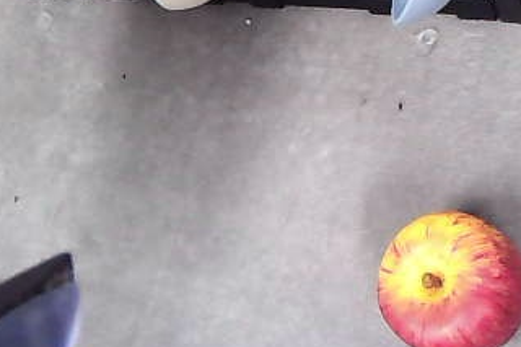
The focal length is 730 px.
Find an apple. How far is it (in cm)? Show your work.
Pixel: (451, 274)
Edges: (389, 245), (515, 329)
Apparent size = sqrt((515 - 389)^2 + (329 - 245)^2) = 151 px
Real size ≈ 7.0 cm
Depth = focal length * real size / apparent size = 730 * 7.0 / 151 = 33.8 cm
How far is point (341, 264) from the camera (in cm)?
43.1
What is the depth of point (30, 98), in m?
0.568
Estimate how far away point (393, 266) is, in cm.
35.8
